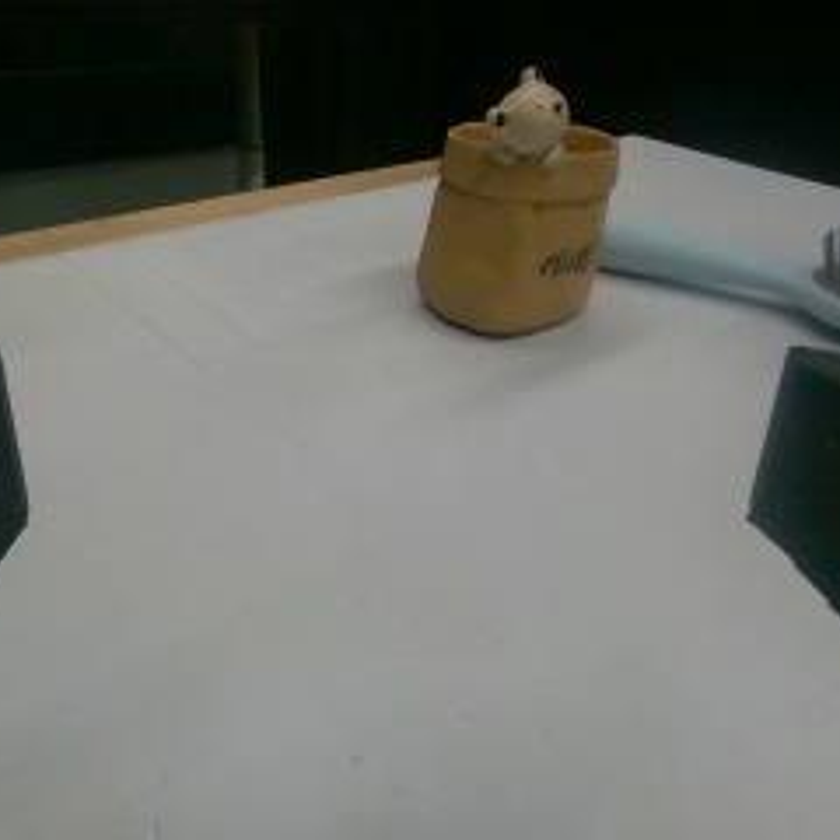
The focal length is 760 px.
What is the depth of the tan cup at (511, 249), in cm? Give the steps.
Physical span ~ 7.2 cm
Edge pixels: (495, 332), (530, 157)
Span in pixels = sqrt((530 - 495)**2 + (332 - 157)**2) = 178 px
Distance = focal length * physical span / span in pixels = 760 * 7.2 / 178 = 30.7 cm
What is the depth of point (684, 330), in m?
0.351
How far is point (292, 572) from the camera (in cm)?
20.9
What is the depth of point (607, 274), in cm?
40.6
